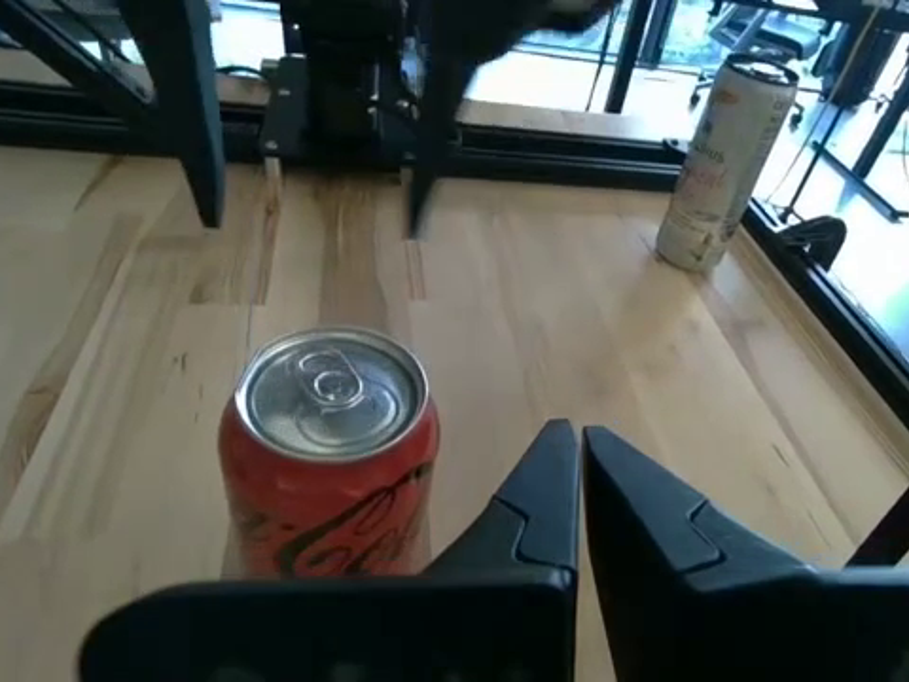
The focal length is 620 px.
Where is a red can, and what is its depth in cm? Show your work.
Location: (330, 415)
Edges: (220, 452), (436, 452)
Apparent size = 436 - 220 = 216 px
True size ~ 6.2 cm
Distance from the camera = focal length * true size / apparent size = 620 * 6.2 / 216 = 17.8 cm
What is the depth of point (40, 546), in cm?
25.1
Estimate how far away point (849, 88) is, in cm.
329.5
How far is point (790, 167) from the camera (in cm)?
295.3
